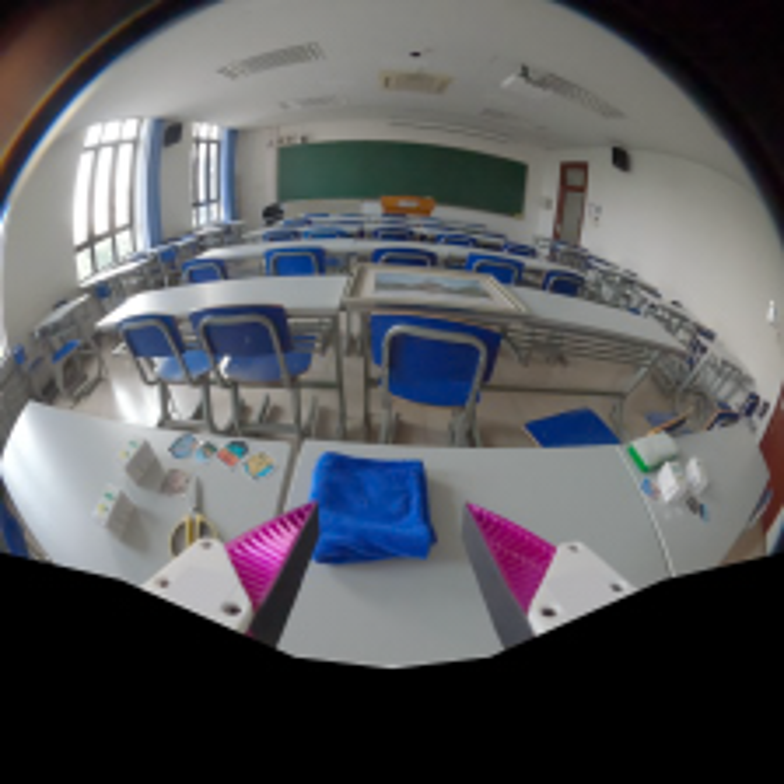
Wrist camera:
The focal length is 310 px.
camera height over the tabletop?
approx. 358 millimeters
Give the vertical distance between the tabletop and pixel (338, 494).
approx. 34 millimeters
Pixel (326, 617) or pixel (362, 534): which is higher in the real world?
pixel (362, 534)
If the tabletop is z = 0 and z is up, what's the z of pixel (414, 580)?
approx. 0 millimeters
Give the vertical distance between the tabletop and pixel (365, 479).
approx. 28 millimeters
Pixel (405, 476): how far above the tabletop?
approx. 31 millimeters
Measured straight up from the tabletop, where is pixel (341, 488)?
approx. 34 millimeters
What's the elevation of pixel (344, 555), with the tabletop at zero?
approx. 21 millimeters
